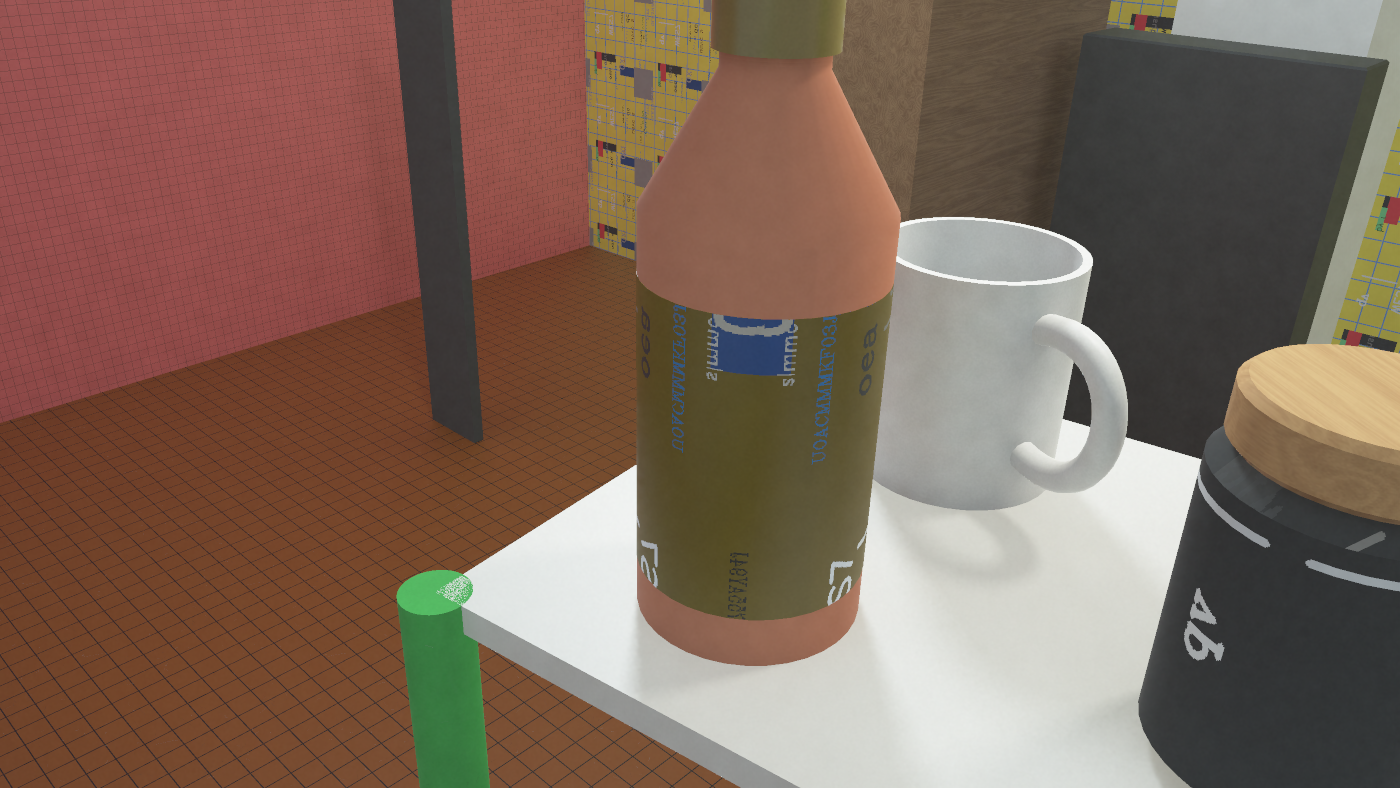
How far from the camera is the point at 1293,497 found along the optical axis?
21.2cm

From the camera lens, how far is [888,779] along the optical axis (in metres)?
0.25

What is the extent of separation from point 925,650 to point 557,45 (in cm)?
425.4

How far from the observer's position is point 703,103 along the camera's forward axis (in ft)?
0.81

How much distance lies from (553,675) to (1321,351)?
7.94 inches

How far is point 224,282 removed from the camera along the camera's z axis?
353.5 cm

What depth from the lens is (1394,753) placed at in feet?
0.72

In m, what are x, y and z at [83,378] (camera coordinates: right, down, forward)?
(-1.871, -0.047, 3.296)

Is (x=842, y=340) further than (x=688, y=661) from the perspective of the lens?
No

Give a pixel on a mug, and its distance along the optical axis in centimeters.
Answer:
[991, 367], 33.4 centimeters

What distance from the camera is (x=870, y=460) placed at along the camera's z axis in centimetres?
27.9

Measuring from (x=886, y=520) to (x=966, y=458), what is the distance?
32mm

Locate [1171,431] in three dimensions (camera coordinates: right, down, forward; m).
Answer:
(0.907, 0.072, 2.089)

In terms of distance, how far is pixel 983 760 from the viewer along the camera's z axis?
0.26 m

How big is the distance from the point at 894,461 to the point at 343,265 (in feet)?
12.33

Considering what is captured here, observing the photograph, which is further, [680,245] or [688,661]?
[688,661]

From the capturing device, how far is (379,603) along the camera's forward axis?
8.024 ft
